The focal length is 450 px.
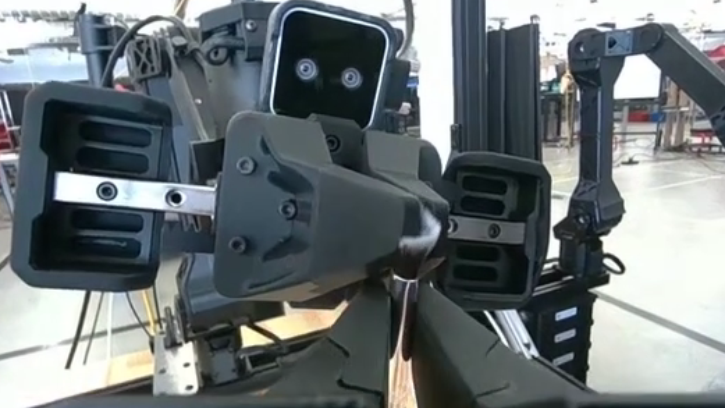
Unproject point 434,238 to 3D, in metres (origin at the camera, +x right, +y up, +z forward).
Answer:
(0.014, -0.007, 0.089)

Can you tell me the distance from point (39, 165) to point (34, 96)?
2.0 cm

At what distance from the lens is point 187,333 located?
1.648 ft

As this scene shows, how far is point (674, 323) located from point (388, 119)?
8.738 ft

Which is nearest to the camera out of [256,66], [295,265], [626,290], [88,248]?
[295,265]

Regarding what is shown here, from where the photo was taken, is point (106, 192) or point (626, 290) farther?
point (626, 290)

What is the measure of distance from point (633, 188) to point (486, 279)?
5.496m

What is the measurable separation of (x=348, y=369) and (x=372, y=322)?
0.72 inches

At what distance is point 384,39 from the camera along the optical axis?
0.598 feet

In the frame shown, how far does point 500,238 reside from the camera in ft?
0.604

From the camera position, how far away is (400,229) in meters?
0.088

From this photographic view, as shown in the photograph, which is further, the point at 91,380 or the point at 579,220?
the point at 579,220

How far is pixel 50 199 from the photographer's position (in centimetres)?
13.4

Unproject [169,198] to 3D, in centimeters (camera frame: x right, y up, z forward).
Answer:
(-6.3, 0.2, 14.5)

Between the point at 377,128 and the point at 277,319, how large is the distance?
561 millimetres

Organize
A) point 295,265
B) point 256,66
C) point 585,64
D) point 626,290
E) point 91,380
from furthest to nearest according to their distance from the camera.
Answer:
point 626,290 > point 585,64 > point 91,380 > point 256,66 > point 295,265

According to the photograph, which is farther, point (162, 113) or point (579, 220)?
point (579, 220)

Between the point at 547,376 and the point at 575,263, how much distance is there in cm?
77.1

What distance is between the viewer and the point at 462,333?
7.7cm

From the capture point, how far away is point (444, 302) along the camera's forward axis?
9.2 centimetres

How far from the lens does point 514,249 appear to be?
190mm

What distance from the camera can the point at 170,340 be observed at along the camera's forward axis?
60.2cm

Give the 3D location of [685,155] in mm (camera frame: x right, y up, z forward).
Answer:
(4012, 603, 5636)
